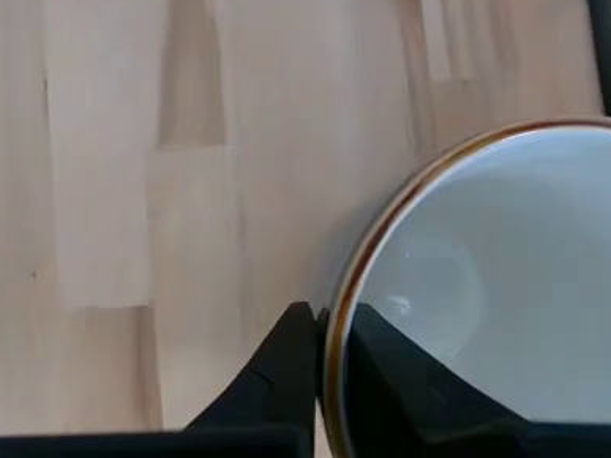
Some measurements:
Input: Give me the depth of pixel (169,244). (in inches) Answer in JSON.
Output: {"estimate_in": 8.9}
Input: Could you estimate how much farther pixel (439,22) is from the camera than pixel (523,289) (inches)? Answer in JSON.
Output: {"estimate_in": 3.9}
Input: Say how far pixel (340,244) is from pixel (332,46). (in inches) Answer in JSON.
Output: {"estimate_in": 3.5}
Input: Could you estimate how far pixel (332,46) is from the camera (inches)? Answer in JSON.
Output: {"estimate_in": 9.3}
Input: Is pixel (578,345) more in the foreground than pixel (340,244)? Answer in JSON.
Output: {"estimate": true}
Input: How far from the camera would you say pixel (461,116) is (inches)? Answer in JSON.
Output: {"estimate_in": 9.1}
Input: Judging from the image, how far is pixel (169,244) from pixel (439,22) (inches)? Answer in JSON.
Output: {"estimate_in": 6.2}
